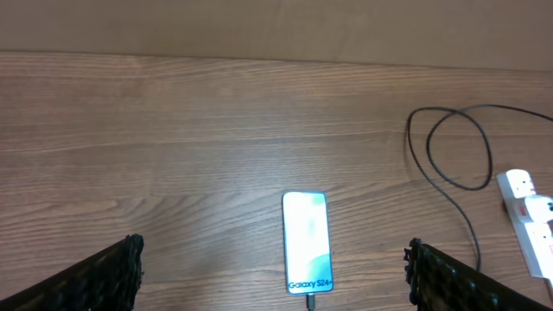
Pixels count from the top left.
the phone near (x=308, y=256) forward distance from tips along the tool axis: 263 millimeters.
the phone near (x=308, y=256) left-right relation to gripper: Right.
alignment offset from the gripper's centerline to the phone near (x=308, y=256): 49 millimeters to the right; 270 millimeters down.
